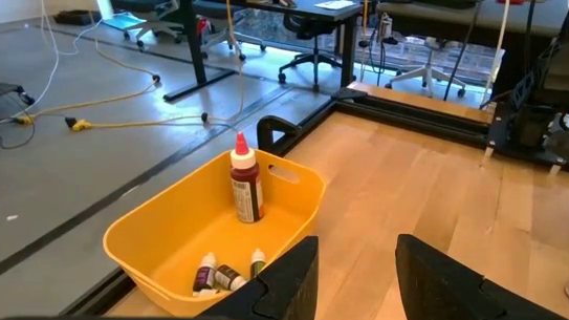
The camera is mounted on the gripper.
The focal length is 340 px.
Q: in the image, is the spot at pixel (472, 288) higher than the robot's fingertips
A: no
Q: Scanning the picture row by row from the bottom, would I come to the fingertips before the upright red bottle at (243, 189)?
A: yes
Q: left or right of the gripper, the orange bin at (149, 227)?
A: left
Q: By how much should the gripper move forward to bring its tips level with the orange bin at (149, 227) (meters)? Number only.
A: 0.221
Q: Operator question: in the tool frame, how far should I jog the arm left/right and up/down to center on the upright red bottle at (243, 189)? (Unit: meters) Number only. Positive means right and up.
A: [-0.115, -0.081]
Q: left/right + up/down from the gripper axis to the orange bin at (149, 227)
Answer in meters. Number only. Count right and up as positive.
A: [-0.199, -0.099]
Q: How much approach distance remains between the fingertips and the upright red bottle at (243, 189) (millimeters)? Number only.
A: 287
